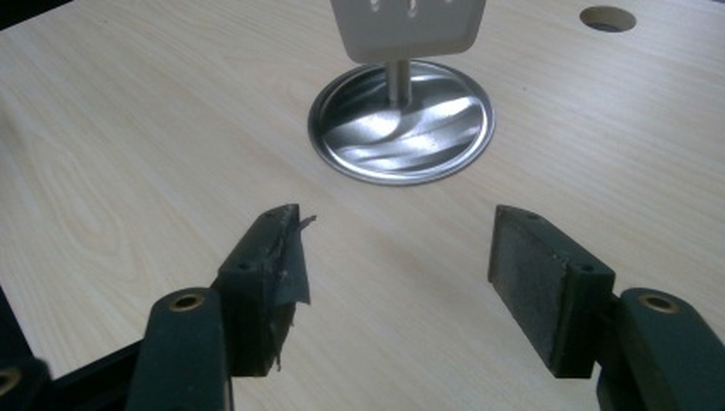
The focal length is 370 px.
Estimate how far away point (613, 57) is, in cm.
32.3
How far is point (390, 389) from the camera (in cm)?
18.6
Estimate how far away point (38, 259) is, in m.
0.251
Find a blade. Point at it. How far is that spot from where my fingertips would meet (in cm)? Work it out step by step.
Where the fingertips would meet: at (390, 233), depth ≈ 11.2 cm
Blade: at (409, 26), depth ≈ 11.3 cm
Ahead = object depth − fingertip depth = 11.3 − 11.2 = 0.1 cm
Right of the fingertips ≈ 0.6 cm
Down from the fingertips ≈ -6.3 cm
Total distance = √(ahead² + right² + down²) = √(0.1² + 0.6² + (-6.3)²) = 6.3 cm
